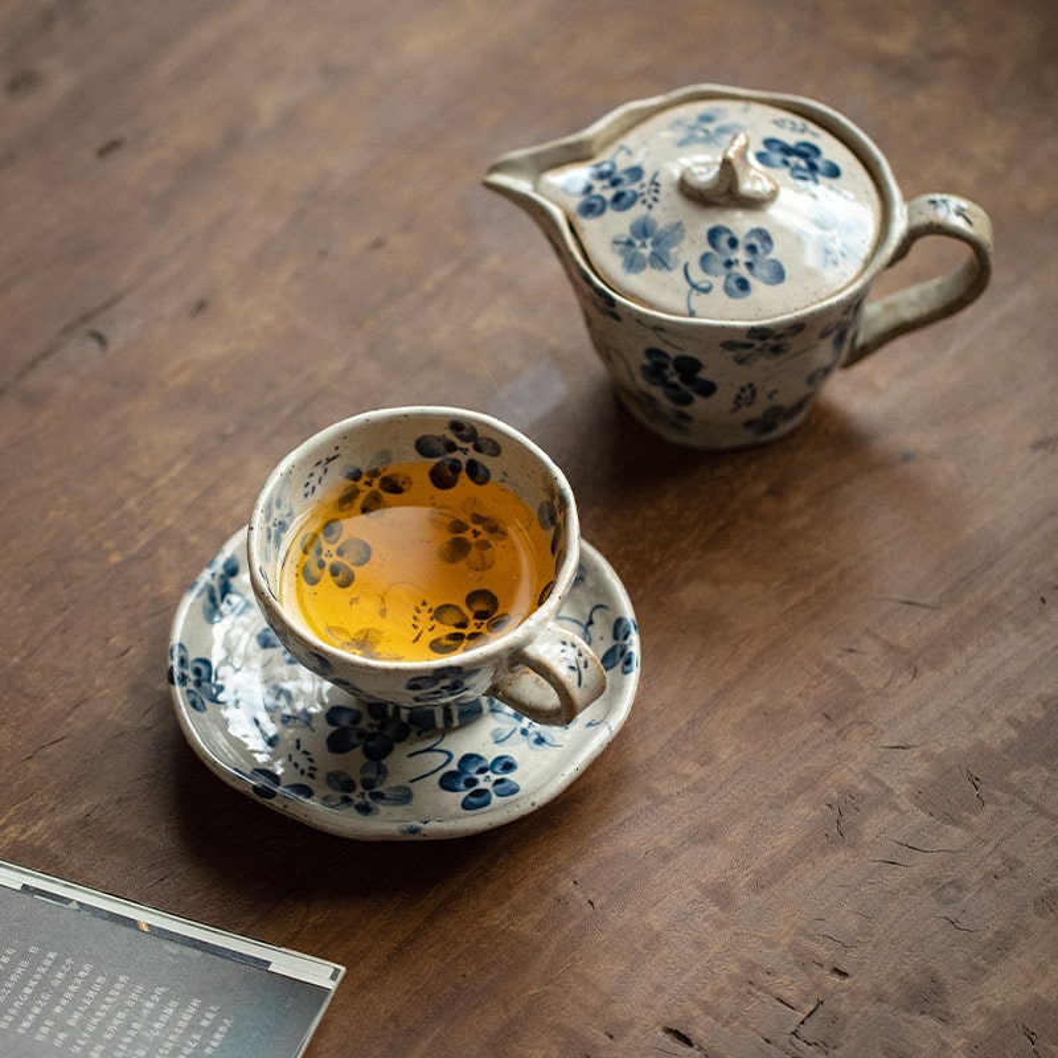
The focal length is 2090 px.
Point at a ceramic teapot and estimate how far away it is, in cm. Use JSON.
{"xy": [734, 251], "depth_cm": 66.8}
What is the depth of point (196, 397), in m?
0.749
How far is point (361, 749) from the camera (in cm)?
64.3
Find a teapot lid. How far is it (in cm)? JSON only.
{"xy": [722, 209], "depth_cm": 67.4}
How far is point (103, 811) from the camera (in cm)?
64.7
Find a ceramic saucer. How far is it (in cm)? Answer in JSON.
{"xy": [360, 735], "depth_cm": 64.5}
